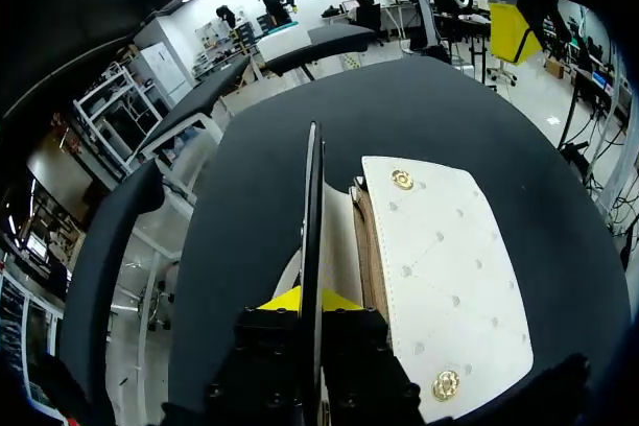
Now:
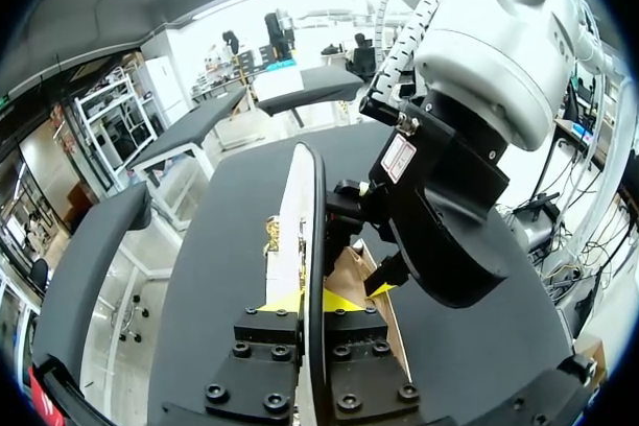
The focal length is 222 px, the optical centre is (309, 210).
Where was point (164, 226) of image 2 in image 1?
[181, 203]
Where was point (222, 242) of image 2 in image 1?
[241, 198]
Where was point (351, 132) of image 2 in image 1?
[374, 70]
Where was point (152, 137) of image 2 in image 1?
[159, 121]
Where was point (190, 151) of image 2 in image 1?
[199, 123]
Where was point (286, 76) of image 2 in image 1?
[291, 35]
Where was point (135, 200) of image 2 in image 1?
[142, 182]
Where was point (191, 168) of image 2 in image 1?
[204, 144]
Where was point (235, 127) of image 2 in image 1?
[243, 99]
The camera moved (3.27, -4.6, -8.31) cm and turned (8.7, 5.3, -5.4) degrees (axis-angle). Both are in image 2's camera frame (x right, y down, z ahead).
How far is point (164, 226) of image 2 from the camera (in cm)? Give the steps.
In image 1: (181, 203)
Lens distortion: too large to triangulate
Estimated depth ~ 105.7 cm
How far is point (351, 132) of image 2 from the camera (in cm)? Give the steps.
In image 1: (374, 70)
Lens distortion: too large to triangulate
Estimated depth ~ 68.7 cm
